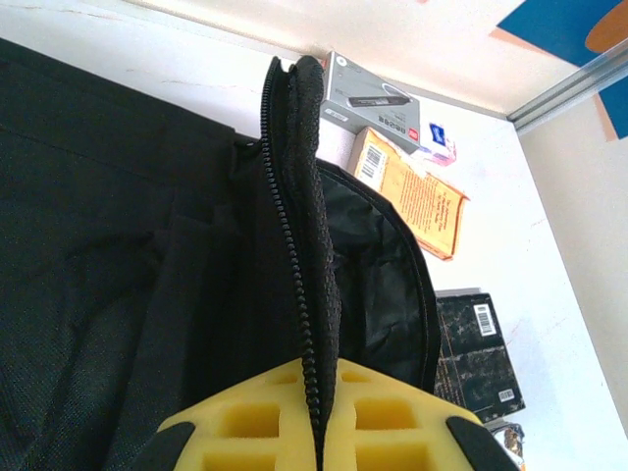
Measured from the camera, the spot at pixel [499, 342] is 49 centimetres away.
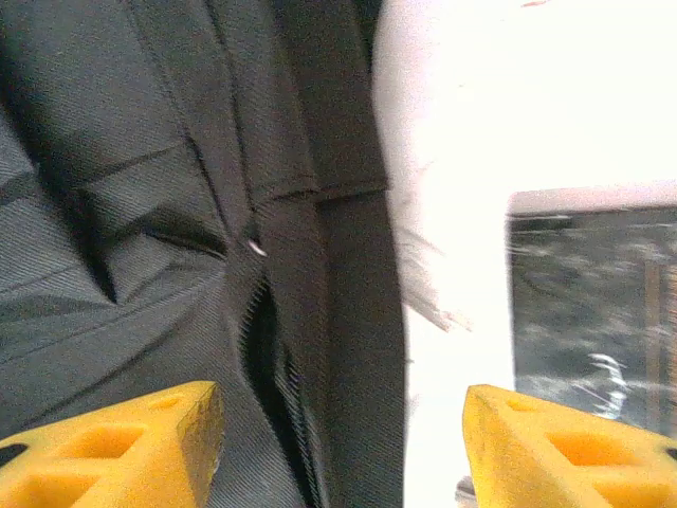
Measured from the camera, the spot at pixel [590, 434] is 7 centimetres away.
